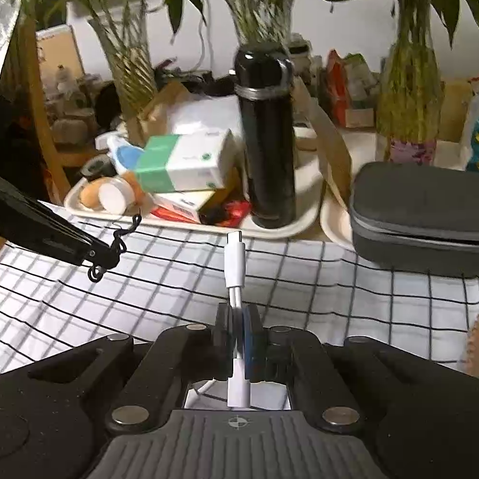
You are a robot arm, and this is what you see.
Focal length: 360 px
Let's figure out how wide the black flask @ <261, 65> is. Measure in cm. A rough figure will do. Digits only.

6

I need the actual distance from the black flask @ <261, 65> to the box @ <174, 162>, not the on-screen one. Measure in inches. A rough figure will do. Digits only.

8

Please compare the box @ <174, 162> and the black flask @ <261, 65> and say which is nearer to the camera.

black flask

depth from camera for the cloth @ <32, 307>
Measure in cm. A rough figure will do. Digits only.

42

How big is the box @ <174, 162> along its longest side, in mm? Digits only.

139

